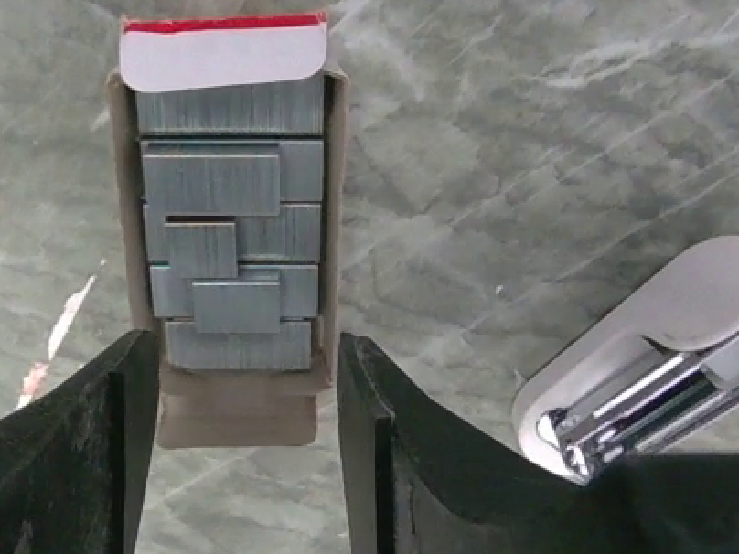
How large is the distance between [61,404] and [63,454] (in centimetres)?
1.6

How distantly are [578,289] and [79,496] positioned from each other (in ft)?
0.389

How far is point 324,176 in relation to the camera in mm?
138

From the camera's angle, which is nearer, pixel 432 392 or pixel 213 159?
pixel 213 159

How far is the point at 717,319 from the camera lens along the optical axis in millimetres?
155

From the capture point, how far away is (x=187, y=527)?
0.202 m

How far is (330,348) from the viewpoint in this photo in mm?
168

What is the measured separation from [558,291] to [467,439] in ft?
0.289

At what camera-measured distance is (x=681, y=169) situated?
0.536 ft

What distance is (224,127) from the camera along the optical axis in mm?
127

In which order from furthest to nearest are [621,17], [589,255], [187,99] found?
[589,255] → [621,17] → [187,99]

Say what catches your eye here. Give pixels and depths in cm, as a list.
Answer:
- white stapler (659, 366): 16.7 cm
- staples (229, 245): 14.3 cm

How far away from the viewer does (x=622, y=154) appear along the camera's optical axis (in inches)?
6.33

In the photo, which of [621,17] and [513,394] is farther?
[513,394]

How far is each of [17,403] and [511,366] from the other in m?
0.115

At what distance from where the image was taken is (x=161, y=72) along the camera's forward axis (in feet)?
0.396

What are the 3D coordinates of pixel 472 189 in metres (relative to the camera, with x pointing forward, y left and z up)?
(0.162, -0.020, 0.018)

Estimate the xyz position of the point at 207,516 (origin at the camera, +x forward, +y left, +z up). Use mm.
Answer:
(200, 42, -61)
